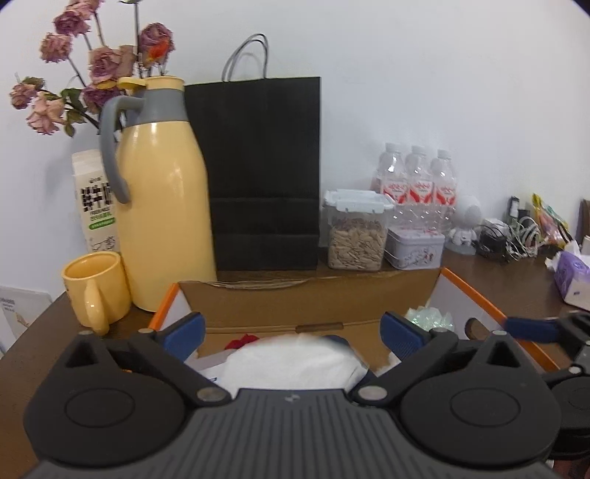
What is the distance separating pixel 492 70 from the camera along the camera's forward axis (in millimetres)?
455

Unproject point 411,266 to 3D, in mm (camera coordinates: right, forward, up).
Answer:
(216, 472, -37)

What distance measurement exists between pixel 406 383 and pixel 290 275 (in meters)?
0.404

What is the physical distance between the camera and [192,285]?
284 millimetres

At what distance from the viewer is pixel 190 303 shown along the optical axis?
291mm

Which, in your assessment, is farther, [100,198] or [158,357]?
[100,198]

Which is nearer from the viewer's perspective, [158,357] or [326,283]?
[158,357]

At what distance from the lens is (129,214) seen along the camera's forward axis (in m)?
0.292

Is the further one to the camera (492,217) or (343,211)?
(492,217)

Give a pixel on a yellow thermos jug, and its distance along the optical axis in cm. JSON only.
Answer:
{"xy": [162, 199], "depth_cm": 29.9}

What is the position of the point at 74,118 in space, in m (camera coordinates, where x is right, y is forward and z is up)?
(-0.370, 0.316, 0.217)

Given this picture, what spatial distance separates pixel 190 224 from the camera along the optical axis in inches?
13.12

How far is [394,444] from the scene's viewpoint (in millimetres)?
42

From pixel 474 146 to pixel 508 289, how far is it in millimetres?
354

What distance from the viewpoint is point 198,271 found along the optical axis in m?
0.357

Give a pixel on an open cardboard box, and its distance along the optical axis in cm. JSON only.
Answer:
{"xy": [306, 298], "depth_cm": 30.8}

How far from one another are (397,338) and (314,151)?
1.163 feet

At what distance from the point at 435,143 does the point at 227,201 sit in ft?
1.520

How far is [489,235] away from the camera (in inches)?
21.32
